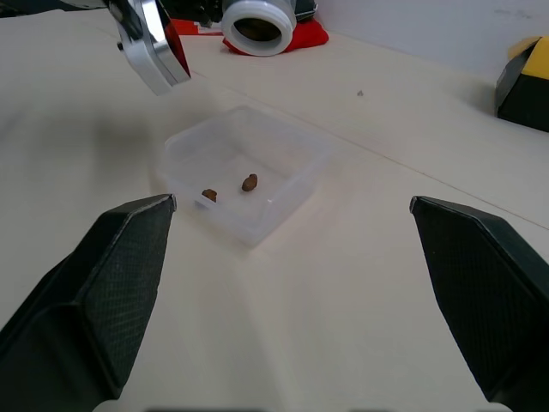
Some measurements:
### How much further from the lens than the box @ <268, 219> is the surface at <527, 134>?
18.6 centimeters

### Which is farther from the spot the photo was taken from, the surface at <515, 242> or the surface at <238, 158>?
the surface at <238, 158>

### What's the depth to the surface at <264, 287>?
22.9 centimeters

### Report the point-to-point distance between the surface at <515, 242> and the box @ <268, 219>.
21.8 centimeters

